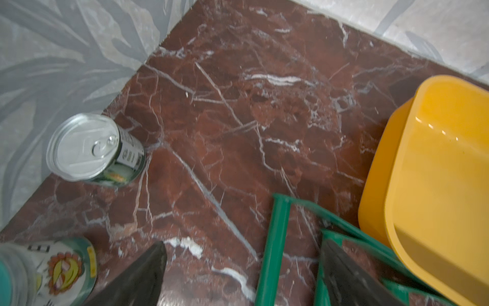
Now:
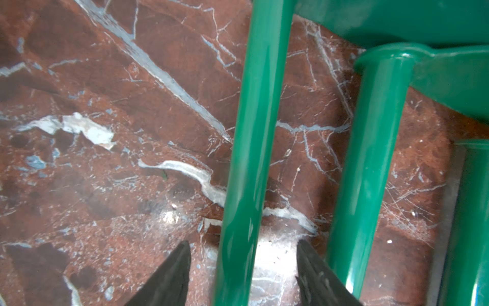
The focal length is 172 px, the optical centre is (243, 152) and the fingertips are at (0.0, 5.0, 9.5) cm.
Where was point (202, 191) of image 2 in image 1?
[241, 289]
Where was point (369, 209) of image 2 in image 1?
out of view
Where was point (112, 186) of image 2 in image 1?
[196, 279]
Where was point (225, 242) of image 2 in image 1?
out of view
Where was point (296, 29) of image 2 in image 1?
[292, 208]
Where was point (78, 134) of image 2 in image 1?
[186, 248]
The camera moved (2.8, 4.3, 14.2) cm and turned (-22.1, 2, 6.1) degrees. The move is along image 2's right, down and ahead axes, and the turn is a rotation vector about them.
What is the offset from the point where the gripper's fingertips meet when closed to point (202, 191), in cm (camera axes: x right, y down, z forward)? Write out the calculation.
Same point in image 1: (241, 289)
Lens distortion: small
With the camera's turn undone = (241, 289) rotated by (22.1, -2, -6.1) degrees = (245, 203)
Parallax in x = 245 - 202 = 43 px
Pixels from centre = 245 - 243 = 2 px
Depth = (focal length · move right - pixels from centre · move ahead) / parallax = (172 · 2.8 - 2 · 14.2) / 43 = (481.6 - 28.4) / 43 = 453.2 / 43 = 10.5 cm
Right of the camera = (x - centre x) · depth / focal length = (202 - 243) · 10.5 / 172 = -2.5 cm
Down from the camera = (y - centre y) · depth / focal length = (191 - 152) · 10.5 / 172 = 2.4 cm
From the fingertips = (right, down, depth) - fingertips = (-2.5, 2.4, 10.5) - (0.0, 5.0, 9.5) = (-2.5, -2.6, 1.0) cm
Between the fingers? no
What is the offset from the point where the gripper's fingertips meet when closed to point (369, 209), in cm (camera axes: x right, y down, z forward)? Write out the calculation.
Same point in image 1: out of view, so can't triangulate
Depth ≈ 9.3 cm
Right of the camera ≈ 6.8 cm
Down from the camera ≈ 2.9 cm
From the fingertips = (right, down, depth) - fingertips = (6.8, 2.9, 9.3) - (0.0, 5.0, 9.5) = (6.8, -2.1, -0.2) cm
Between the fingers? no
